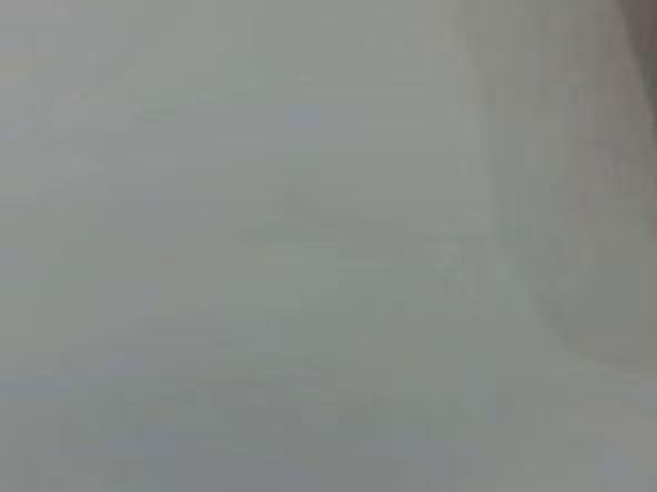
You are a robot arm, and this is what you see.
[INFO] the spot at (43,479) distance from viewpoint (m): 0.447
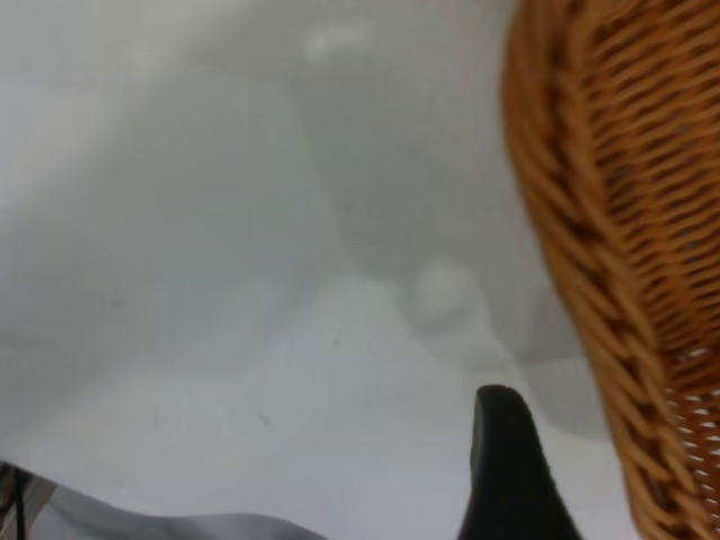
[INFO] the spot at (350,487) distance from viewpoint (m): 0.271
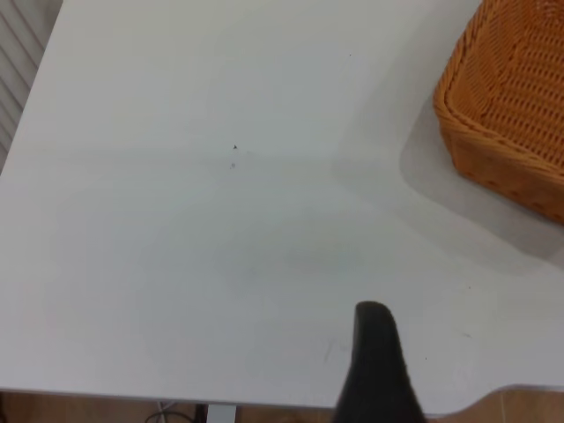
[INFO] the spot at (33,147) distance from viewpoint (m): 0.520
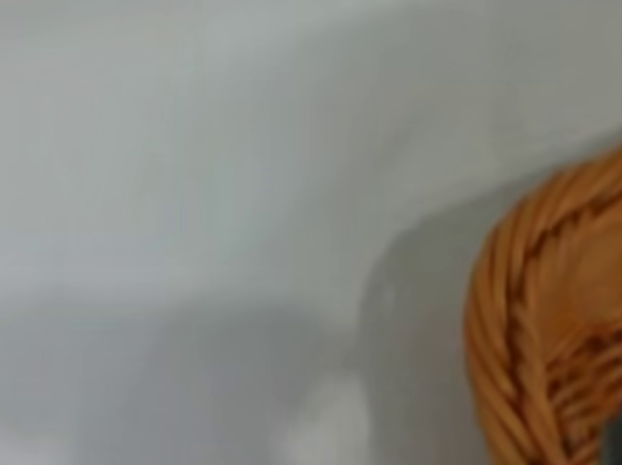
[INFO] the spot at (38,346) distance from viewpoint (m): 0.332
